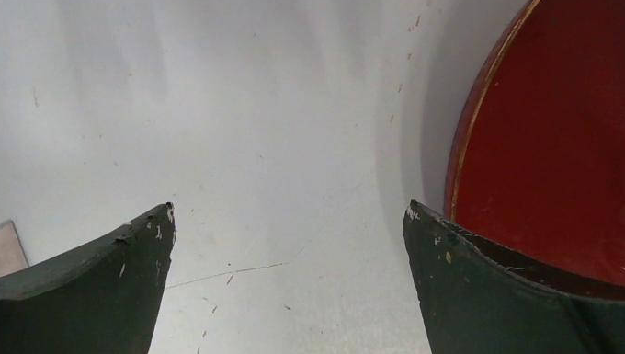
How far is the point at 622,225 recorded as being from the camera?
0.222 metres

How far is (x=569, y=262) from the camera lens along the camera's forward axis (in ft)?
0.734

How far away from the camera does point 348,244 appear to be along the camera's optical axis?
20.8 cm

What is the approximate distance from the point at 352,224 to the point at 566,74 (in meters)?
0.128

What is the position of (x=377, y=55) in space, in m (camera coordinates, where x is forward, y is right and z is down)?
(0.186, 0.030, -0.057)

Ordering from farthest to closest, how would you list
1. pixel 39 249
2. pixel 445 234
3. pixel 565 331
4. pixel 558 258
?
pixel 558 258, pixel 39 249, pixel 445 234, pixel 565 331

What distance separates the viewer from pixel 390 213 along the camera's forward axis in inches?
8.12

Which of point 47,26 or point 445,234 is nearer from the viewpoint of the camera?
point 445,234

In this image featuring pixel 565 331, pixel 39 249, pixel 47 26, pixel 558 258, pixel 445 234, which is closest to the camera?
pixel 565 331

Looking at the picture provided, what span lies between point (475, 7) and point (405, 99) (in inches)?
2.07

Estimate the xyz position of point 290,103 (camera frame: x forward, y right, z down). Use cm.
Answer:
(18.6, -1.0, -3.5)

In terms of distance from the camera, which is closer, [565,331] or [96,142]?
[565,331]

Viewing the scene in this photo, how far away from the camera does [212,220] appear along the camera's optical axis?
0.197 meters

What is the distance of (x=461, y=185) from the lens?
0.673ft

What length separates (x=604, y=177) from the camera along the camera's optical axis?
21.3 centimetres

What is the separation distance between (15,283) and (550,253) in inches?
9.39

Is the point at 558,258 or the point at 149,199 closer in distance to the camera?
the point at 149,199

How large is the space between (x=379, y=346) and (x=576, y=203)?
0.429ft

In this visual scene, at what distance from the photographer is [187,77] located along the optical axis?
0.178 meters

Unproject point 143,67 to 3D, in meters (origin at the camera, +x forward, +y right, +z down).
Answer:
(0.175, -0.077, -0.050)

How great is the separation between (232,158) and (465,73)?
0.120 m

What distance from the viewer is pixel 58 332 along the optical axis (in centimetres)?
7.4

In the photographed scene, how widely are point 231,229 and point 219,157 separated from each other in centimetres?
3.7
